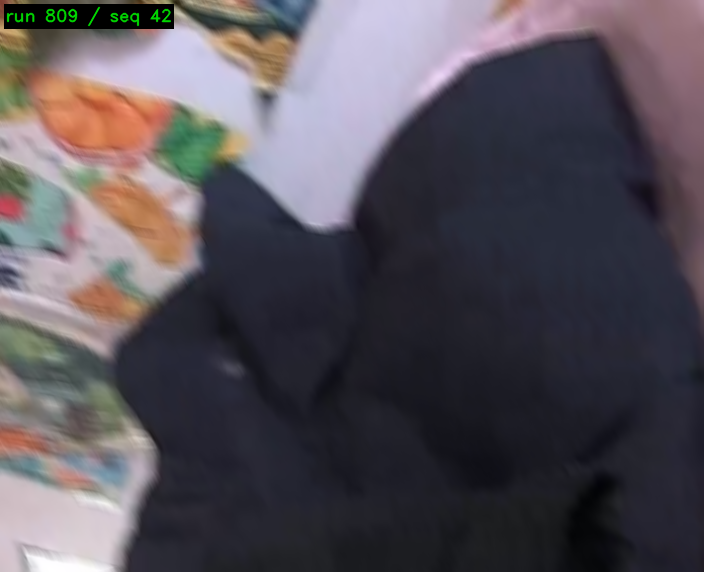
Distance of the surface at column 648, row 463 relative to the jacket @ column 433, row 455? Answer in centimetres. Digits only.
8.2

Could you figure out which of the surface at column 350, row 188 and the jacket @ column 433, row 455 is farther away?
surface at column 350, row 188

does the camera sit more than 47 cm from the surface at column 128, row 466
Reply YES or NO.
YES

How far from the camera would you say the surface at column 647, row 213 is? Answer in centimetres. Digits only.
16.1

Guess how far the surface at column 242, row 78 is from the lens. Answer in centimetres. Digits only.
41.3

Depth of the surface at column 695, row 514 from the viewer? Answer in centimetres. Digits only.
11.6

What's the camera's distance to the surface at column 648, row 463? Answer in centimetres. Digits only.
12.3

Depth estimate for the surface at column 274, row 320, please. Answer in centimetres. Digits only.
30.3

